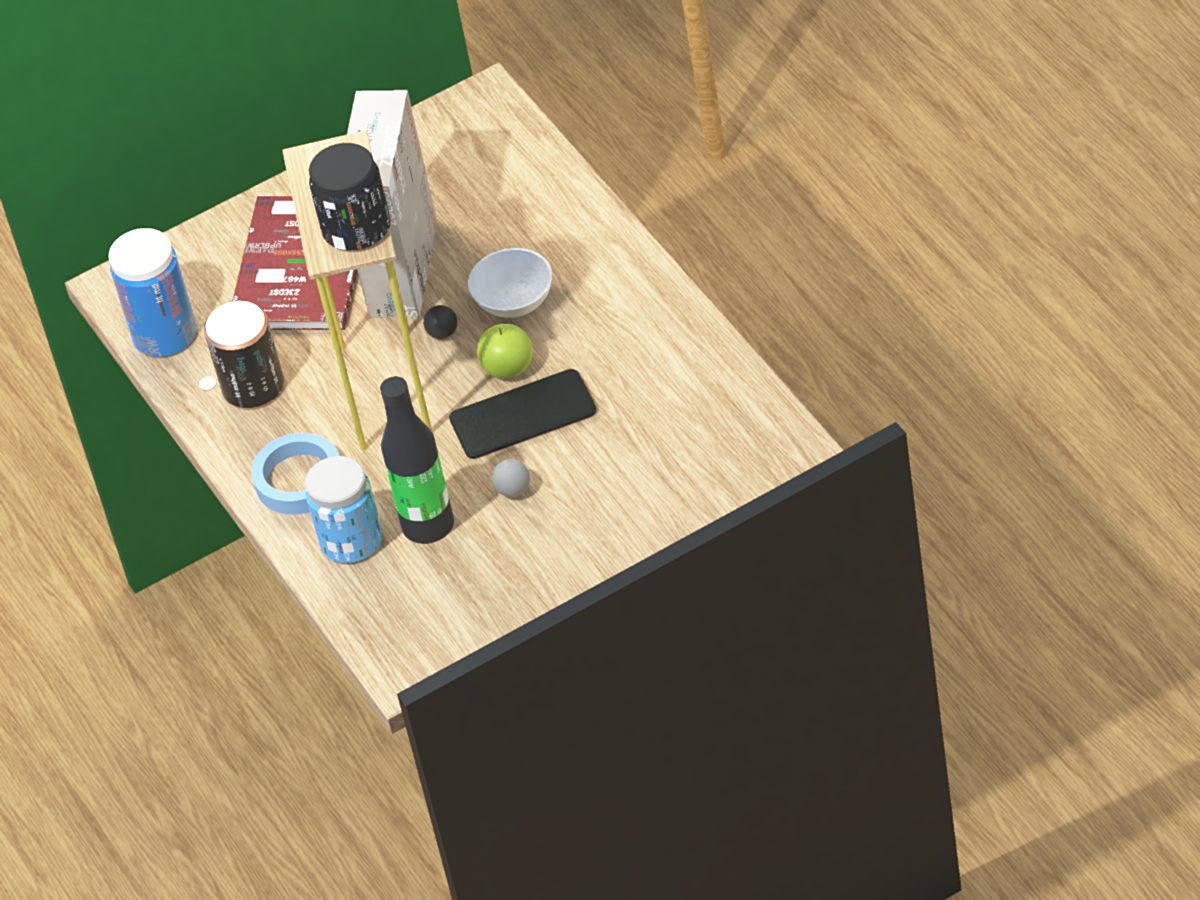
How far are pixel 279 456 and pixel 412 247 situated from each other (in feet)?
0.972

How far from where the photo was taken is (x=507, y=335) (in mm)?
5111

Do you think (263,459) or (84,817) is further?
(84,817)

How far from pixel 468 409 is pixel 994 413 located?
1.077m

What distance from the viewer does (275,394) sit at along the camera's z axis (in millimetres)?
5166

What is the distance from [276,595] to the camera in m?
5.910

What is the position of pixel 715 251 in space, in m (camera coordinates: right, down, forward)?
(0.160, -0.275, 6.214)

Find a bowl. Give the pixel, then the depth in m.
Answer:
(510, 282), 5.239 m

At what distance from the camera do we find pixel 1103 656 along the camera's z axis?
5664 millimetres

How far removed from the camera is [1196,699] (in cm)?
560.1

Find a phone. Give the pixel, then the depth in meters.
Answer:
(522, 413), 5.097 meters

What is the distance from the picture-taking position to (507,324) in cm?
512.9

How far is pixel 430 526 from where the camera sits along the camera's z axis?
16.334ft

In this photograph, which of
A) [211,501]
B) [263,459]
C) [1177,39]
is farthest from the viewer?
[1177,39]

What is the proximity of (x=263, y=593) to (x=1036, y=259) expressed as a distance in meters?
1.151

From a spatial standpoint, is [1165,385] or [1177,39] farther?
[1177,39]

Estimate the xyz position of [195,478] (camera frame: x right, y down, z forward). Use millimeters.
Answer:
(-529, 37, 5865)

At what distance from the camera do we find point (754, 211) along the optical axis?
6.255 metres

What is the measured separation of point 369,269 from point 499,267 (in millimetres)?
161
